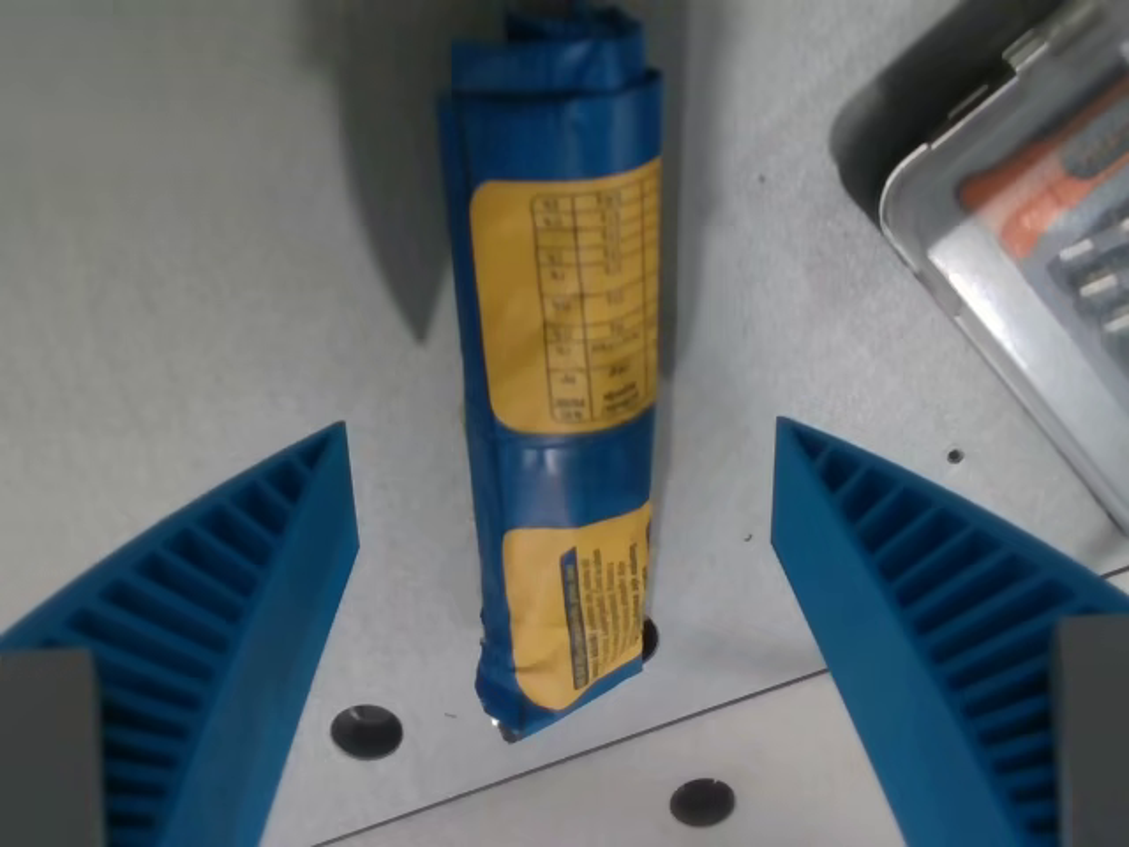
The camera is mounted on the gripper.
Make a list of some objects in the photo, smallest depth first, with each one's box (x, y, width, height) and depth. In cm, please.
- blue plastic package: [439, 4, 223, 730], 17.7 cm
- clear plastic case: [880, 0, 249, 529], 19.9 cm

